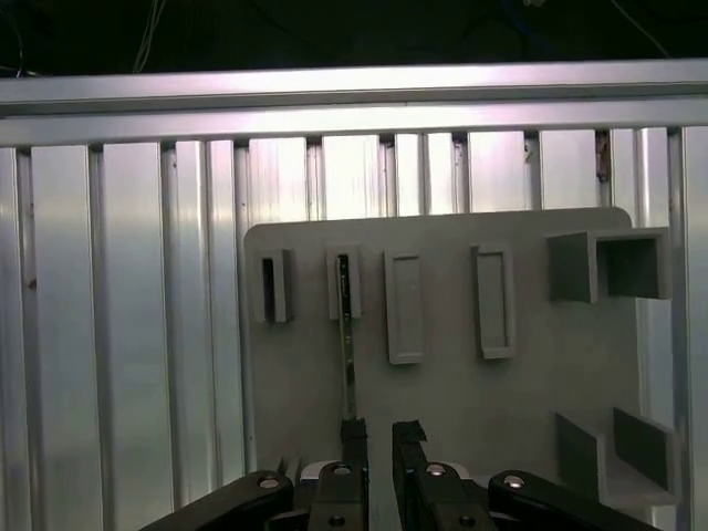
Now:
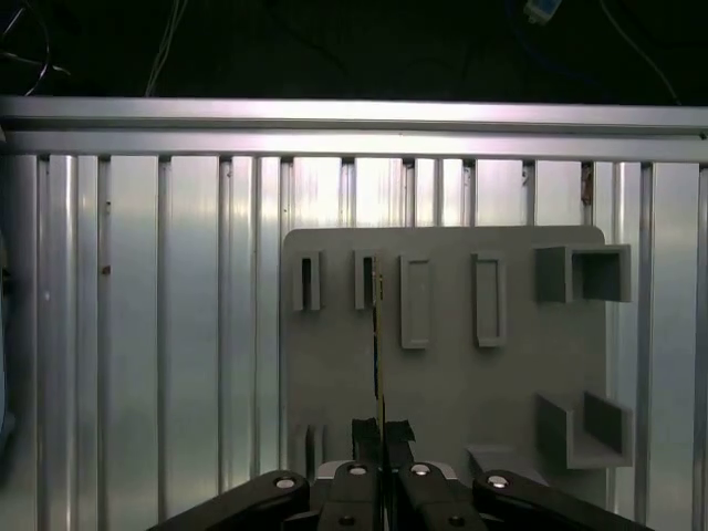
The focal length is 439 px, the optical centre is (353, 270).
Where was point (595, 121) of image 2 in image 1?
[611, 80]
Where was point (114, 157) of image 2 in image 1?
[35, 149]
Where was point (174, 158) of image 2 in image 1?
[106, 147]
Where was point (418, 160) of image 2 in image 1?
[399, 137]
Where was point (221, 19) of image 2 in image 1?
[201, 16]
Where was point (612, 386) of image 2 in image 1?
[645, 403]
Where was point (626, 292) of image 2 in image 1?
[665, 286]
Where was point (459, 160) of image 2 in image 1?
[448, 135]
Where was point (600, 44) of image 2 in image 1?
[597, 25]
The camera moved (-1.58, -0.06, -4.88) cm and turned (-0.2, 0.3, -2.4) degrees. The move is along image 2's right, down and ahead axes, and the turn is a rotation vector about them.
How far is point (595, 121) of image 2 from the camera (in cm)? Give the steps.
Same point in image 1: (611, 80)
Lens distortion: small
With the camera's turn undone = (611, 80) rotated by (0.2, -0.3, 2.4) degrees = (616, 90)
Parallax in y = 90 - 121 = -31 px
Pixels from centre = 90 - 270 = -180 px
Depth = (focal length * move down - pixels from centre * move ahead) / parallax = (439 * (-0.06) - (-180) * (-4.88)) / (-31) = (-26.34 - 878.4) / (-31) = -904.74 / (-31) = 29.2 cm
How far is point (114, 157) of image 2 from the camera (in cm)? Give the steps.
Same point in image 1: (35, 149)
Lens distortion: small
With the camera's turn undone = (35, 149) rotated by (0.2, -0.3, 2.4) degrees = (37, 134)
Parallax in x = 37 - 114 = -77 px
Pixels from centre = 37 - 353 = -316 px
Depth = (focal length * move right - pixels from centre * move ahead) / parallax = (439 * (-1.58) - (-316) * (-4.88)) / (-77) = (-693.62 - 1542.08) / (-77) = -2235.7 / (-77) = 29.0 cm
